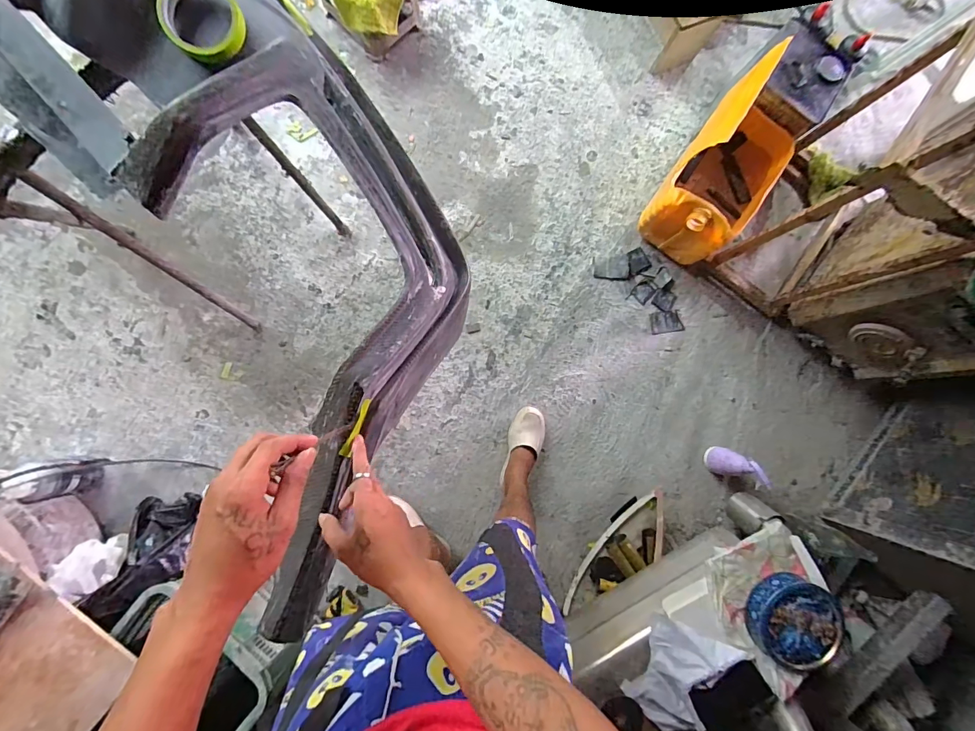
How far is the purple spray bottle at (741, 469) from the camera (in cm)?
122.4
